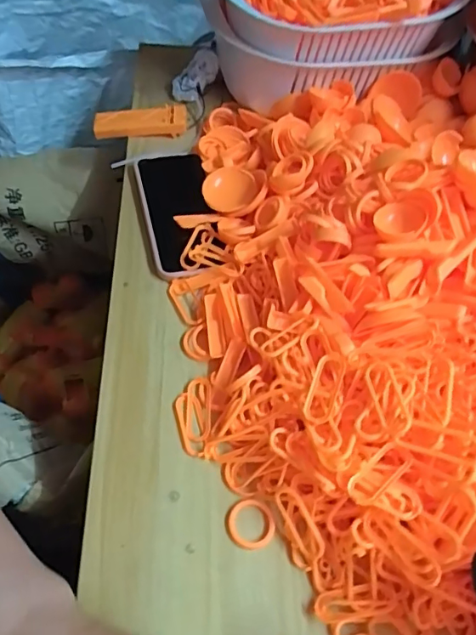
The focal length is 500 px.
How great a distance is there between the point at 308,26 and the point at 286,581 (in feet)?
1.624

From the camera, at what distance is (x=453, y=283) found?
1.325 feet

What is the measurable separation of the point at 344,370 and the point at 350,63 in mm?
361

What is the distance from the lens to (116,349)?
44.2 cm

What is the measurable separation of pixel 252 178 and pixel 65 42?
633 mm

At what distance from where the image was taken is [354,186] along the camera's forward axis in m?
0.457

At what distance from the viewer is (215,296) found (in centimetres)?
46.2

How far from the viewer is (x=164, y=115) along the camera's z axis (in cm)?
56.7

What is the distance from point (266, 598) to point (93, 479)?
15.5cm

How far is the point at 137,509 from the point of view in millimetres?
372

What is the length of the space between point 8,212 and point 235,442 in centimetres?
47.1

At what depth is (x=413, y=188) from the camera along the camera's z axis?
418mm

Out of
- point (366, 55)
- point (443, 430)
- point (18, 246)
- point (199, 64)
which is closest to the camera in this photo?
point (443, 430)

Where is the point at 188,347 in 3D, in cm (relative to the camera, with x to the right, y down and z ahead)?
(-4.6, 2.7, 44.5)

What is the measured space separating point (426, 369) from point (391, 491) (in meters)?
0.086

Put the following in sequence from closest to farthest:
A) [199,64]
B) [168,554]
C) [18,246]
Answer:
[168,554] → [199,64] → [18,246]

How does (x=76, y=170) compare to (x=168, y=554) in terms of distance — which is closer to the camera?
(x=168, y=554)

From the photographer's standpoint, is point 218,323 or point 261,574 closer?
point 261,574

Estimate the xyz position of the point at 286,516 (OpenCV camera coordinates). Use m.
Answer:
(0.034, 0.145, 0.363)

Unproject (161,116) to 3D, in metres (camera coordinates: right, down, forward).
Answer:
(-0.090, -0.231, 0.567)

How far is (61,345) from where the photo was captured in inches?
35.04

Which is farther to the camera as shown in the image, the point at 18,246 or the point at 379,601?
the point at 18,246

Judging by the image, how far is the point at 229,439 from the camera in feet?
1.279
